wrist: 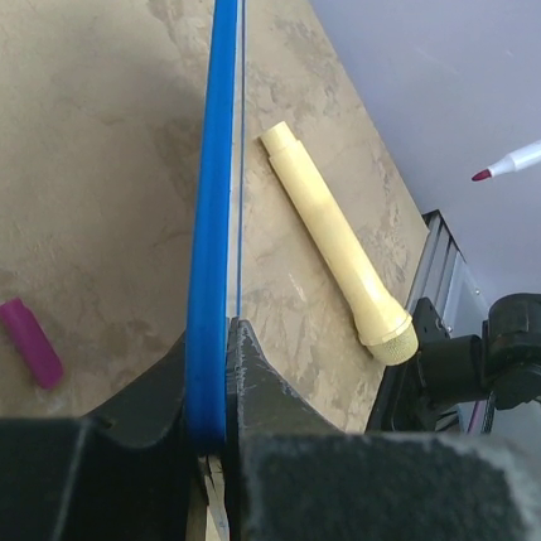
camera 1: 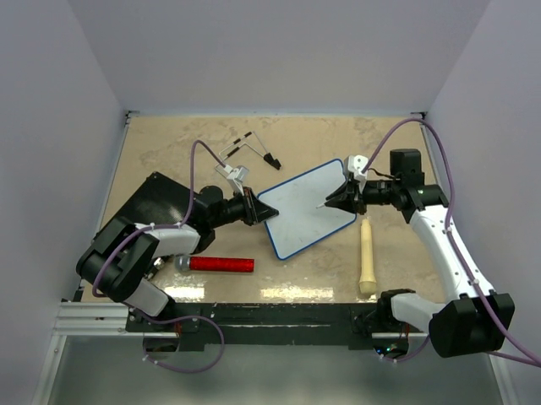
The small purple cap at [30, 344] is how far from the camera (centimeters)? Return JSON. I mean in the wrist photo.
{"result_cm": 21.6}
